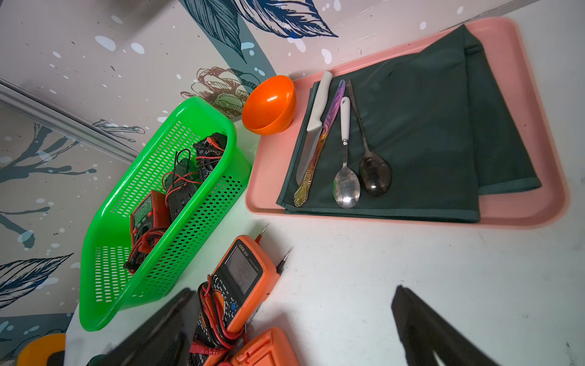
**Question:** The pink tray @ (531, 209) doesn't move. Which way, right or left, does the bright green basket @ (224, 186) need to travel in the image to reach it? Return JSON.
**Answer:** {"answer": "right"}

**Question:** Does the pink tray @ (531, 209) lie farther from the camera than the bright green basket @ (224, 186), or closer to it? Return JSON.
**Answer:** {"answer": "closer"}

